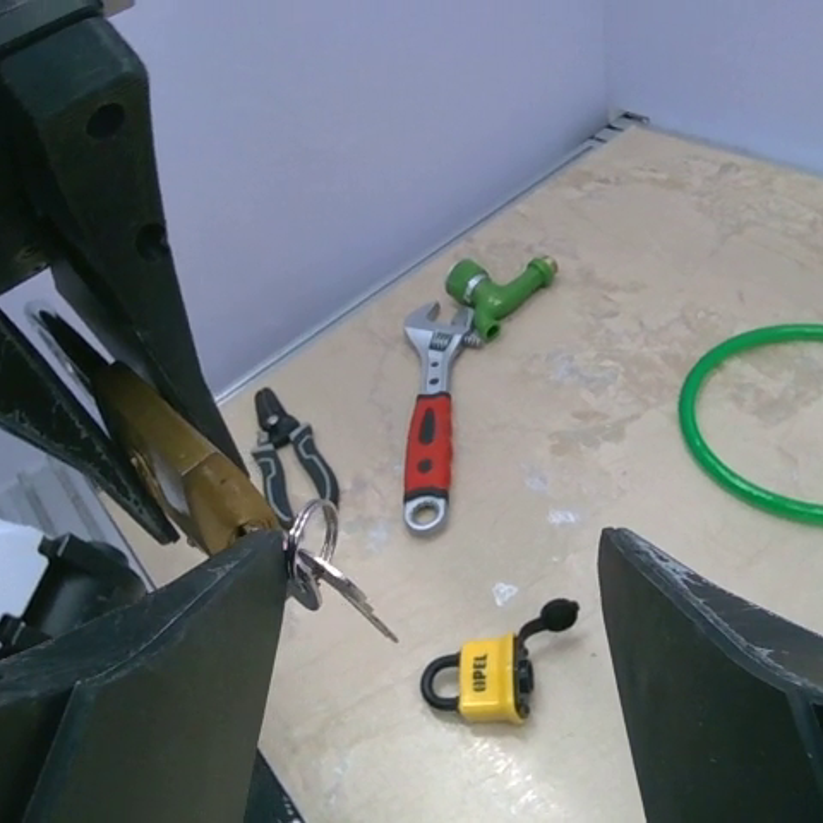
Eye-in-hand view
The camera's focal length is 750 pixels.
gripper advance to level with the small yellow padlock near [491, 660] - 115 mm
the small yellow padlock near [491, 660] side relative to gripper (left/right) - right
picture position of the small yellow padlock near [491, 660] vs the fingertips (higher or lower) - lower
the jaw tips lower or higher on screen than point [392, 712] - higher
